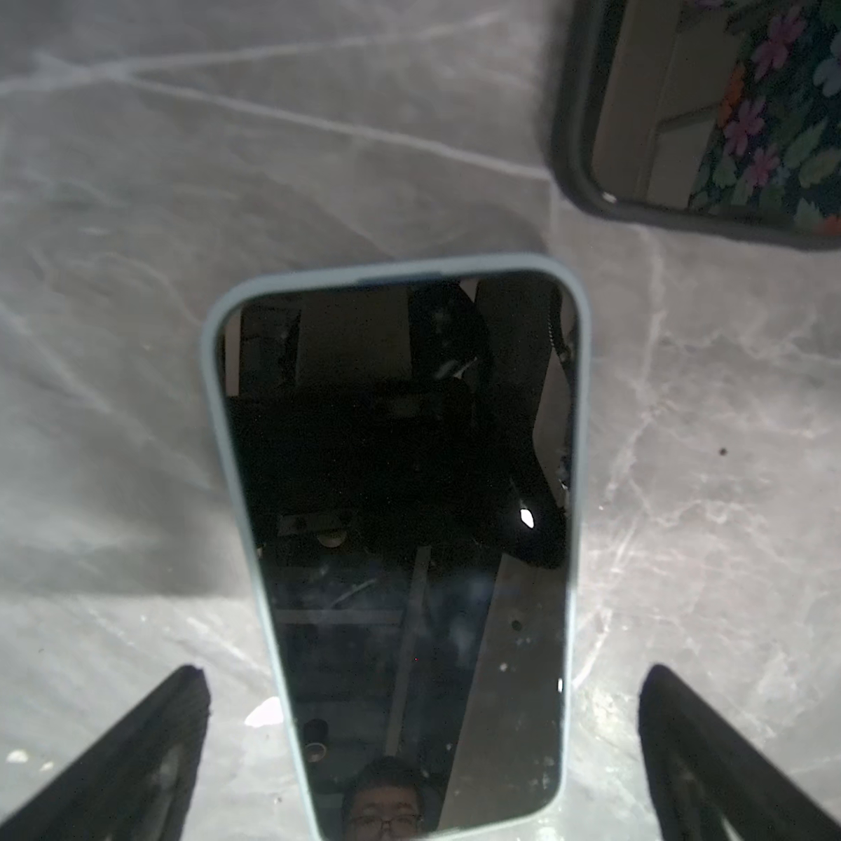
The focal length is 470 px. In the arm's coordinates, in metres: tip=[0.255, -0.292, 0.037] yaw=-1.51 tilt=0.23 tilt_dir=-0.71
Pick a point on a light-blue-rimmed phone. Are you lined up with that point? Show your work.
Light-blue-rimmed phone: at (399, 380)
Where the gripper would land: (405, 606)
Offset right in the image ≈ -0.002 m
Offset up in the image ≈ 0.055 m
Image right, in the arm's axes = (cos(yaw), sin(yaw)) = (cos(-1.51), sin(-1.51)) = (0.061, -0.998)
Image up, in the arm's axes = (-sin(yaw), cos(yaw)) = (0.998, 0.061)
Move = offset right × image right + offset up × image up = -0.002 × (0.061, -0.998) + 0.055 × (0.998, 0.061) = (0.055, 0.005) m
New position = tip + move = (0.255, -0.292) + (0.055, 0.005) = (0.310, -0.287) m
Distance to move = √(0.055² + 0.005²) = 0.055 m
Lined up (within 0.02 m)? 0.055 ≥ 0.02, so no
